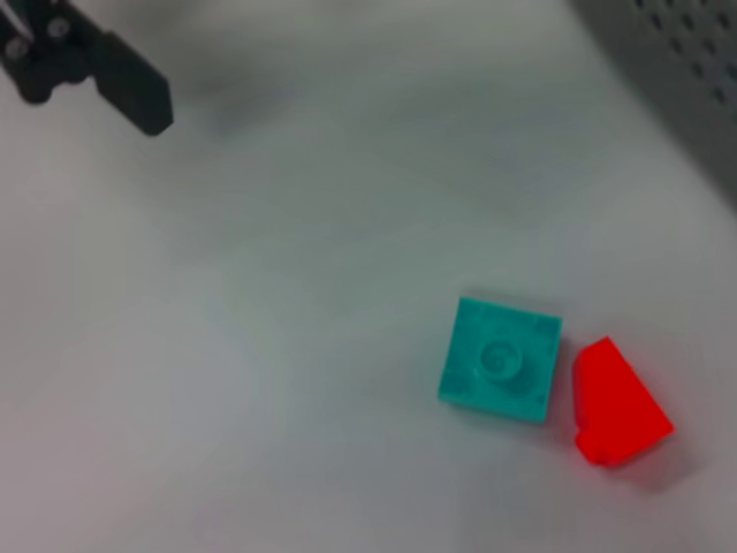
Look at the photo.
1. What is the distance between the teal block located at column 502, row 360 and the spot at column 232, row 535, measured point to point?
a) 42.0 cm b) 9.8 cm c) 20.3 cm
b
2. What is the distance between the red block located at column 617, row 403 and the spot at column 304, row 129, measured point to point?
a) 14.5 cm b) 24.3 cm
a
3. What is the distance between the spot at column 20, row 338 and the spot at column 23, row 491, measured point to point?
a) 13.9 cm b) 23.0 cm c) 8.4 cm d) 5.1 cm
d
4. What is the distance between the spot at column 144, row 371 and the spot at column 574, row 323, measured point to point?
a) 14.1 cm b) 25.2 cm c) 45.0 cm
a
5. Tell me how far into the scene the teal block located at column 502, row 360 sits, measured from the camera.
a) 47.5 cm b) 21.8 cm c) 10.0 cm
b
6. How much distance separates the camera from the spot at column 23, row 491?
a) 11.7 cm b) 22.0 cm c) 41.4 cm d) 6.2 cm
b
